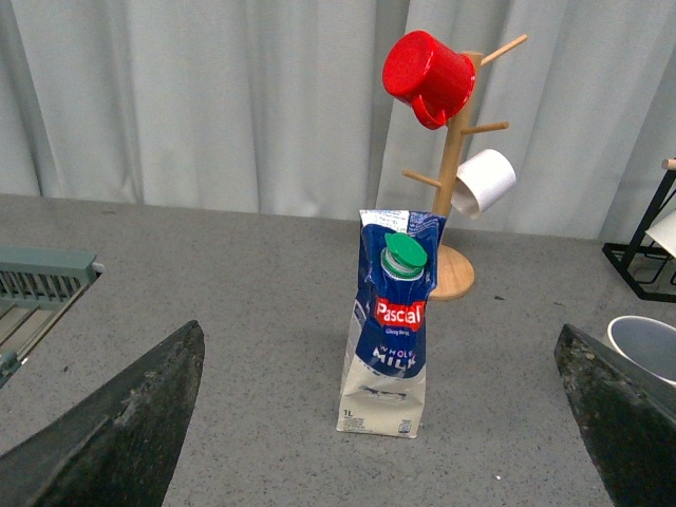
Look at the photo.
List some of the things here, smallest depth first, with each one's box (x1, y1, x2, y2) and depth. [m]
blue milk carton: [337, 210, 446, 438]; 0.316 m
red mug: [382, 31, 475, 130]; 0.401 m
white cup: [603, 316, 676, 387]; 0.404 m
white cup: [451, 149, 517, 219]; 0.520 m
white cup: [646, 210, 676, 258]; 0.543 m
wooden mug tree: [402, 35, 527, 300]; 0.592 m
gray plastic crate: [0, 245, 97, 387]; 0.597 m
black metal rack: [602, 159, 676, 302]; 0.643 m

